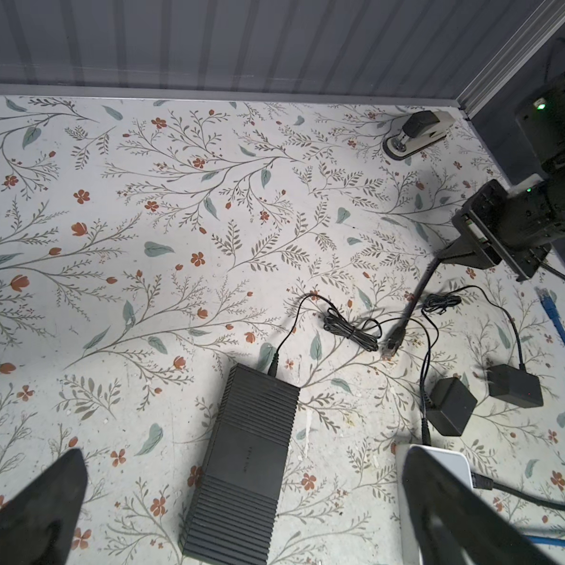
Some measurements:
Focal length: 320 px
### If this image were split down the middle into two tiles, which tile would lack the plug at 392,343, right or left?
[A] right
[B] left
[B]

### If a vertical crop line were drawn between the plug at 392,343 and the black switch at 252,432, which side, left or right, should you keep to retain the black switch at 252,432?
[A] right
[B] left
[B]

